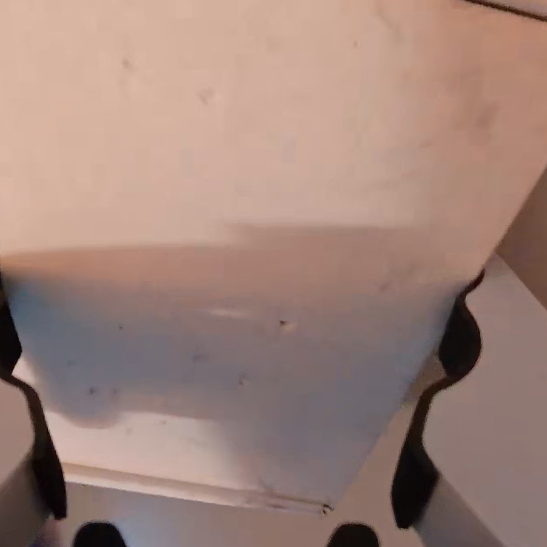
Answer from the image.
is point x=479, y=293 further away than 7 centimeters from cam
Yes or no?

Yes.

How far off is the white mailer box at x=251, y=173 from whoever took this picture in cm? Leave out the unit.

9.4

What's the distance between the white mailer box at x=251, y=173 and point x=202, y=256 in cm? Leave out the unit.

2.2

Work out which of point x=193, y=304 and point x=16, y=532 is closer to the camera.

point x=16, y=532

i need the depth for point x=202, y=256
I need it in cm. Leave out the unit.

10.4

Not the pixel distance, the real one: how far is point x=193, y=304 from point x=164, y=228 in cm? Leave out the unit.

2.1

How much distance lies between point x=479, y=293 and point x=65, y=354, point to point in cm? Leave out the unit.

9.8

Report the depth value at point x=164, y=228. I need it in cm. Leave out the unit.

10.0

